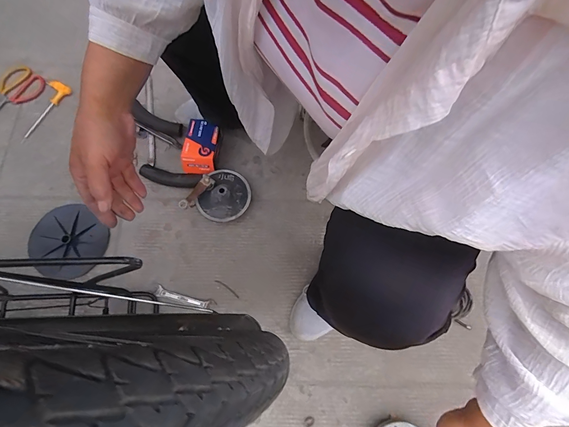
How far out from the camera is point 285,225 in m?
0.767

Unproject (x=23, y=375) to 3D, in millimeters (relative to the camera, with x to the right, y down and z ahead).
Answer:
(-58, 36, 68)

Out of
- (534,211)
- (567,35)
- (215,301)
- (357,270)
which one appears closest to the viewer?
(567,35)

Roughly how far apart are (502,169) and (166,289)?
0.662 meters

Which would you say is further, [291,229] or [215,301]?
[291,229]

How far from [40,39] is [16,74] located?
15.9cm

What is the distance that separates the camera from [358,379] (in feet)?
2.219

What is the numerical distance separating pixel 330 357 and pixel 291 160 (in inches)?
18.50

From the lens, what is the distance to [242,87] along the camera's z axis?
1.352 feet

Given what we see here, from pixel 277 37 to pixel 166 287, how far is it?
1.907 feet

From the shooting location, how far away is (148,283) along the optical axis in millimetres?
690

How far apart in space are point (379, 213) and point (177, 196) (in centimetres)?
60.5

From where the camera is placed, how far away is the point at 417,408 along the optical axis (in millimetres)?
662

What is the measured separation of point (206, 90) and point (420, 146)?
26.80 inches

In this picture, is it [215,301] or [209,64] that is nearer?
[215,301]

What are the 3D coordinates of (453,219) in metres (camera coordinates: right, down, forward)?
(0.109, 0.004, 0.216)

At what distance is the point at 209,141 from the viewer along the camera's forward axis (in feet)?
2.490

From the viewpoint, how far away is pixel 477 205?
0.668 feet

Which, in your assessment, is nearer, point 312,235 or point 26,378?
point 26,378

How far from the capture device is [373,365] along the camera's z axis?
27.18 inches

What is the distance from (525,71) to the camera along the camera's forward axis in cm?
15.6

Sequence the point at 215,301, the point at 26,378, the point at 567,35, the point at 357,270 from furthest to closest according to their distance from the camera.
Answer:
the point at 215,301 > the point at 357,270 > the point at 567,35 > the point at 26,378

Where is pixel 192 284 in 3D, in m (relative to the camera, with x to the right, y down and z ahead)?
(-0.207, 0.159, 0.706)
